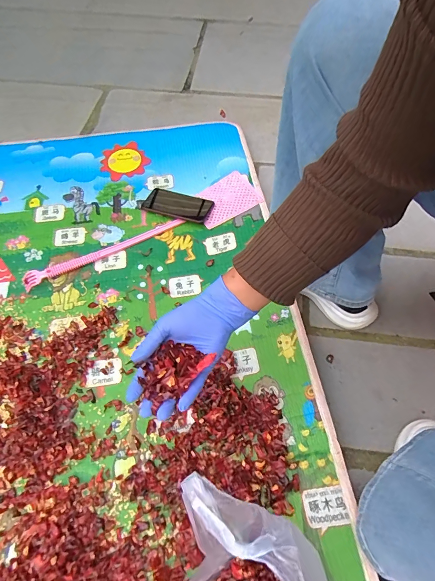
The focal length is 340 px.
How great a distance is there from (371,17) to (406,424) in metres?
0.578

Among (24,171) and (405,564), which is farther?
(24,171)

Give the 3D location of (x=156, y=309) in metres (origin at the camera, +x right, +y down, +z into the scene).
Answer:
(-0.122, 0.039, 0.687)

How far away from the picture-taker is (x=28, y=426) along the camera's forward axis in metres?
0.566

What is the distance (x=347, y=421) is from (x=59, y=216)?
0.757 metres

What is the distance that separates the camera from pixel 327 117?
1.303 feet

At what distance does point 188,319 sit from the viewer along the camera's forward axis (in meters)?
0.422

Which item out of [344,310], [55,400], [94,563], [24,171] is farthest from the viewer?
[24,171]

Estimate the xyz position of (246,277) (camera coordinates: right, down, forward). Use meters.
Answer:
(0.034, -0.015, 0.394)

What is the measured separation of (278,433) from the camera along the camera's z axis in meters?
0.557

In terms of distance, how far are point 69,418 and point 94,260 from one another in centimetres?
33.0

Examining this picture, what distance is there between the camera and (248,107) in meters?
1.084

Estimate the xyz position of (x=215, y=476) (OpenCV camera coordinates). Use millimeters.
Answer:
(-3, 289, 533)

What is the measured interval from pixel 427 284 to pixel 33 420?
0.803 meters

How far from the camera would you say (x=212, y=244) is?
76.2 centimetres

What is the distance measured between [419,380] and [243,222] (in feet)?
1.536

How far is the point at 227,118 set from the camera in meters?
1.029

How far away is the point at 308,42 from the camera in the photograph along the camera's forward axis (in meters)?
0.367

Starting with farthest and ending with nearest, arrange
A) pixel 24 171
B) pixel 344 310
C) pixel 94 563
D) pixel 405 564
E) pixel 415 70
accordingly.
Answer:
pixel 24 171 > pixel 344 310 > pixel 94 563 > pixel 405 564 > pixel 415 70

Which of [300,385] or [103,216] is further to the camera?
[103,216]

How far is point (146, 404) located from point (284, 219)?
26.6cm

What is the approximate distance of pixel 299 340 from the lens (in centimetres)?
61.4

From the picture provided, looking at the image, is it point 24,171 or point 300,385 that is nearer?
point 300,385
